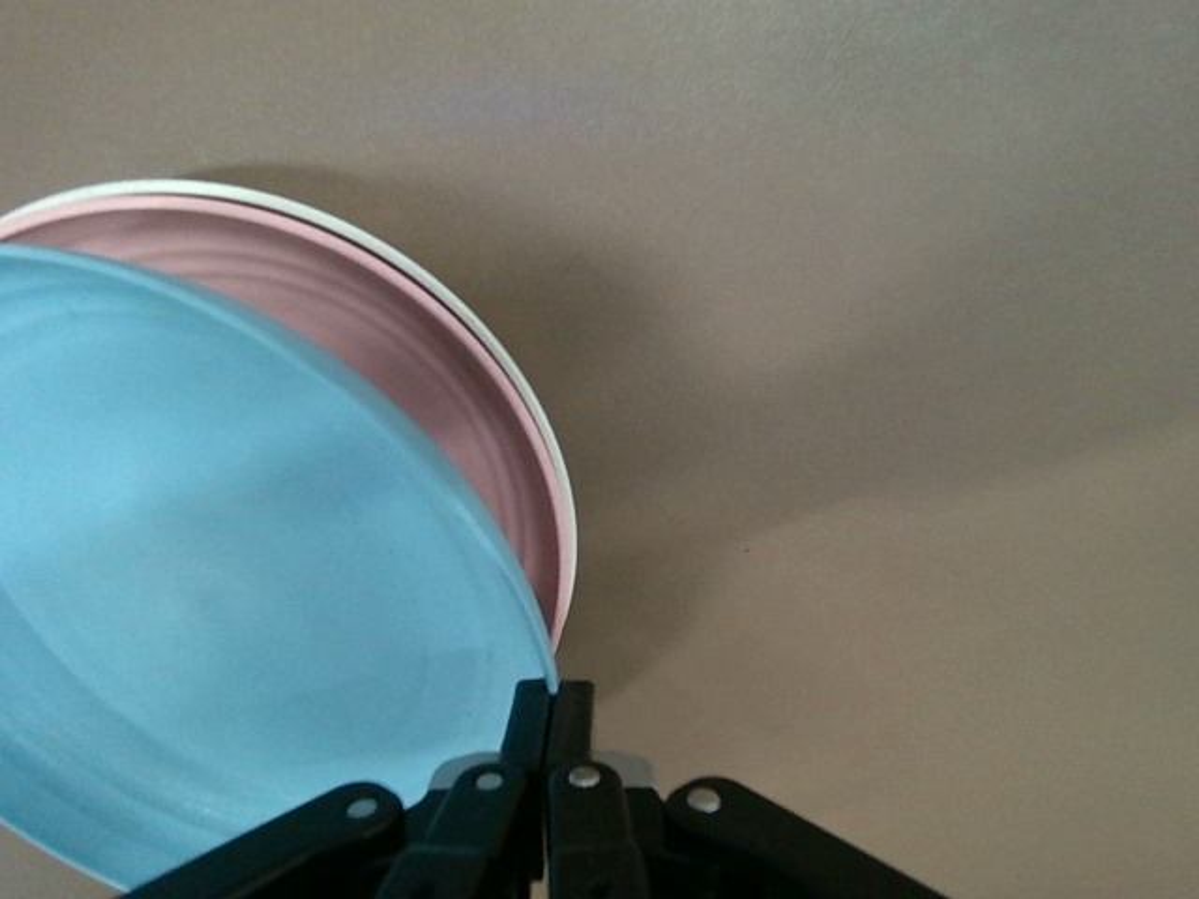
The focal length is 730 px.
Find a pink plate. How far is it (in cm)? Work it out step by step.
Position in the image: (405, 349)
Edge pixels: (115, 183), (575, 522)
Apparent size = √((575 − 115)² + (522 − 183)²) = 571 px
True size ≈ 14.5 cm
Depth = focal length × true size / apparent size = 730 × 14.5 / 571 = 18.5 cm
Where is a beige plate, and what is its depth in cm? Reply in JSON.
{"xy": [169, 184], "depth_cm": 18.5}
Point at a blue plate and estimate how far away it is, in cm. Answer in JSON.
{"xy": [225, 581], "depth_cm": 17.5}
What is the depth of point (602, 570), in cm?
24.3
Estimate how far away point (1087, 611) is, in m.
0.251
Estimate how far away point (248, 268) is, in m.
0.182
